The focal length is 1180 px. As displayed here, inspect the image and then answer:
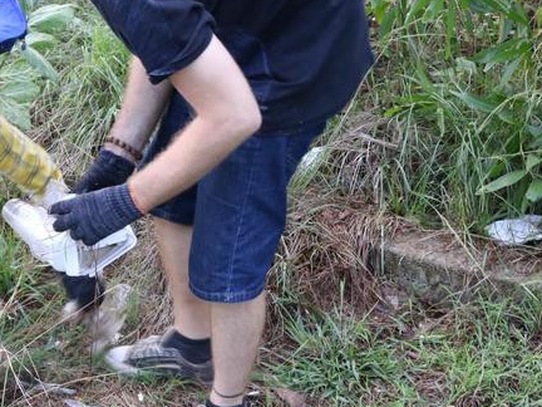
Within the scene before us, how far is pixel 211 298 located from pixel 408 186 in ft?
3.53

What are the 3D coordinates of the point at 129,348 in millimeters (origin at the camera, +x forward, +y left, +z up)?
(3489, 417, -430)

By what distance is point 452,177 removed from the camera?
3.81 metres

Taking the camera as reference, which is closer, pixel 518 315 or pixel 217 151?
pixel 217 151

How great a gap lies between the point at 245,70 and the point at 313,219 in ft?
3.44

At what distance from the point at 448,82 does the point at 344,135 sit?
0.36m

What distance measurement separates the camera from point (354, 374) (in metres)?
3.43

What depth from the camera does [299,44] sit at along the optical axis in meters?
2.84

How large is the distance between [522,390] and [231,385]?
0.83 metres

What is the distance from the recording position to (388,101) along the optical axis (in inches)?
160

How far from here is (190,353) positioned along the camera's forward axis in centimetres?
345

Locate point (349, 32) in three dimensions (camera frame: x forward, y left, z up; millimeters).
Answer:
(2905, -180, 404)

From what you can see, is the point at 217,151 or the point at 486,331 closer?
the point at 217,151

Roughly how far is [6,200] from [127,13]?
5.43 feet

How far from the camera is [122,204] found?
2.73 meters

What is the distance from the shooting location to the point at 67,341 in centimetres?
354

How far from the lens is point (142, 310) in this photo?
3.69 meters

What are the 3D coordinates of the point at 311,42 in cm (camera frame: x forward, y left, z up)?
(284, -9, 37)

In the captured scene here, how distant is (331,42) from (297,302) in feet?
3.47

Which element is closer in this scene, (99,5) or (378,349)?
(99,5)

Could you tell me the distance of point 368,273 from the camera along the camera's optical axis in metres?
3.75
